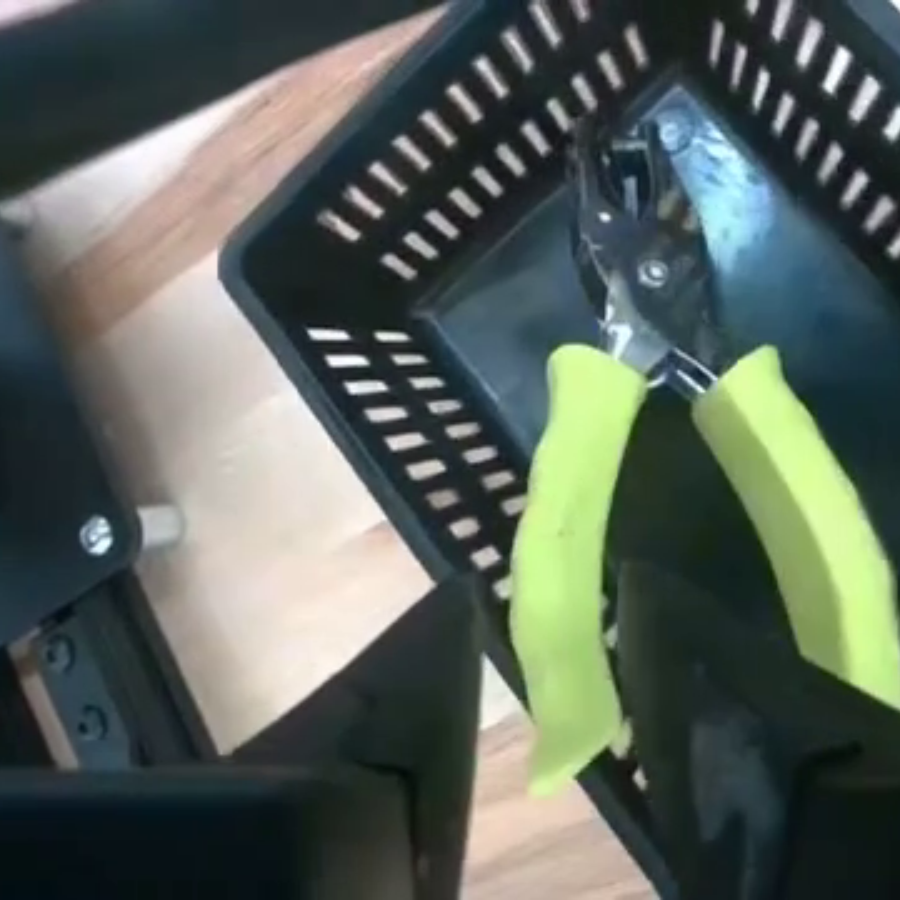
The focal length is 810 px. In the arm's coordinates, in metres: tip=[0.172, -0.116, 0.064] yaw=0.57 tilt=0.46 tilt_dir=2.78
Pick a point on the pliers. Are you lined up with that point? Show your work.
Pliers: at (583, 473)
Where the gripper would land: (585, 579)
Offset right in the picture ≈ -0.001 m
Offset up in the picture ≈ 0.017 m
Picture right, in the arm's axes = (cos(yaw), sin(yaw)) = (cos(0.57), sin(0.57)) = (0.842, 0.540)
Picture up, in the arm's axes = (-sin(yaw), cos(yaw)) = (-0.540, 0.842)
Move = offset right · picture right + offset up · picture up = -0.001 · (0.842, 0.540) + 0.017 · (-0.540, 0.842) = (-0.010, 0.014) m
Target = tip + move = (0.172, -0.116) + (-0.010, 0.014) = (0.162, -0.102) m
Length of the move = √((-0.010)² + 0.014²) = 0.017 m
Lined up (within 0.02 m)? 0.017 < 0.02, so yes
